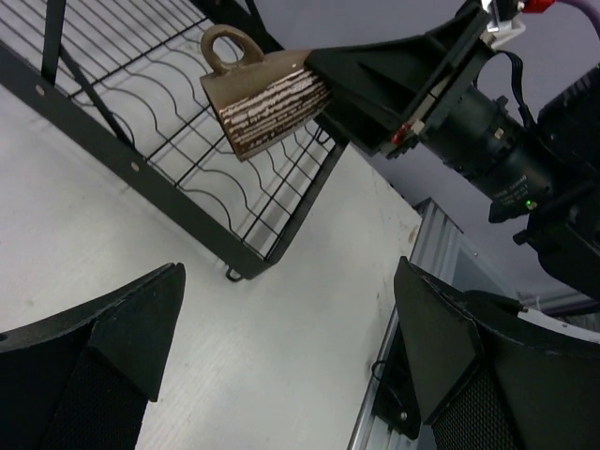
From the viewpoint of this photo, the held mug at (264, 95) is 24 centimetres away.
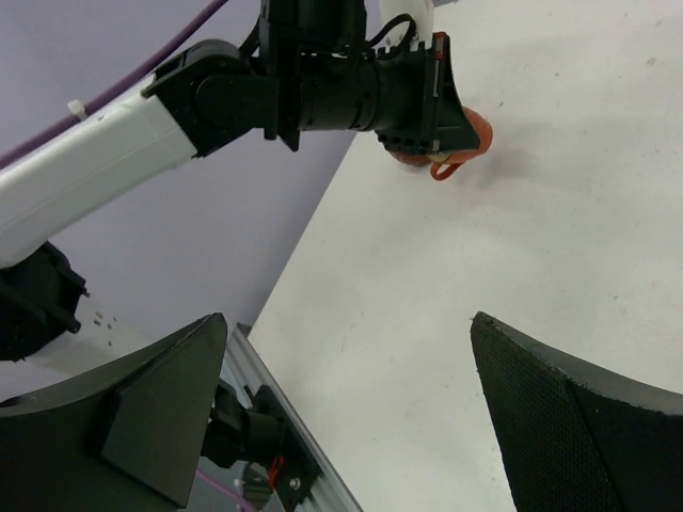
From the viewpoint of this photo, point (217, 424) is 50 centimetres away.
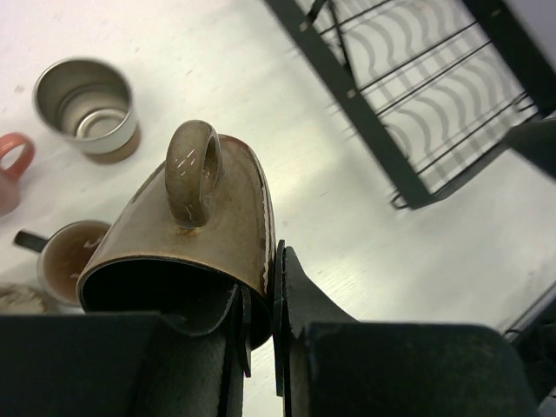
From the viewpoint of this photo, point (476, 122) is 48 centimetres away.
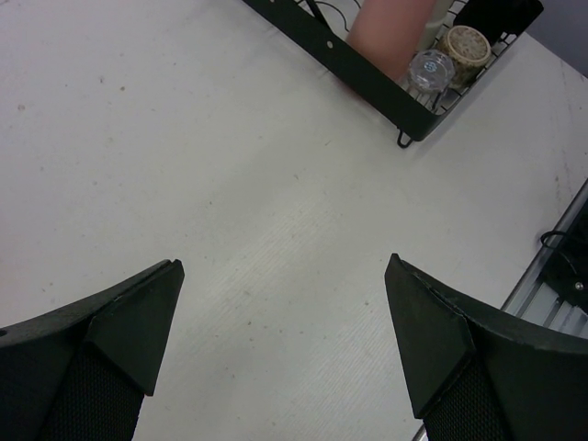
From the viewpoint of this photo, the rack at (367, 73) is 40 centimetres away.
